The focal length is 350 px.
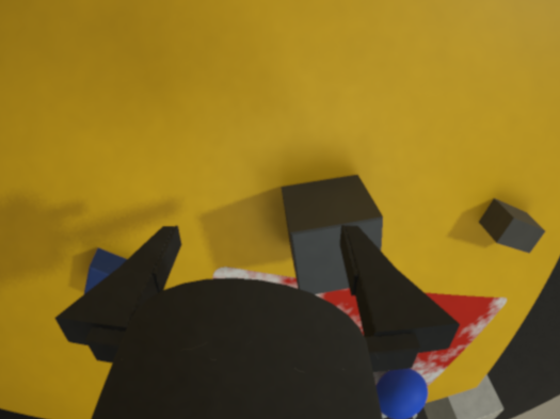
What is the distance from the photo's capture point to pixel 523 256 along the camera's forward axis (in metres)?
0.26

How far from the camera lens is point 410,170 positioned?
20.1cm

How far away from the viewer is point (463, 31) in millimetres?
155

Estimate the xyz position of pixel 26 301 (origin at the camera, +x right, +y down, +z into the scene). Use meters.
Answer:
(-0.216, 0.080, 0.236)

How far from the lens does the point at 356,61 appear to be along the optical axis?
0.534 feet

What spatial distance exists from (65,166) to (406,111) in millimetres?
199

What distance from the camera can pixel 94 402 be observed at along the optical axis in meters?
0.34

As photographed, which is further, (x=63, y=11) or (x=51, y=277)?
(x=51, y=277)

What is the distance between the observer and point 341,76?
16.7 cm

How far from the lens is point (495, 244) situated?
247 mm

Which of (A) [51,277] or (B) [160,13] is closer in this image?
(B) [160,13]

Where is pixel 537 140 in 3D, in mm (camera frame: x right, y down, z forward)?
(182, -48, 197)

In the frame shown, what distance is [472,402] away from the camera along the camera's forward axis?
58.07 inches

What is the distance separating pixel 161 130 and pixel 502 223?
225mm

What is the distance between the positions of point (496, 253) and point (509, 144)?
102 mm

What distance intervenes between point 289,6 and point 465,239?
0.20 m
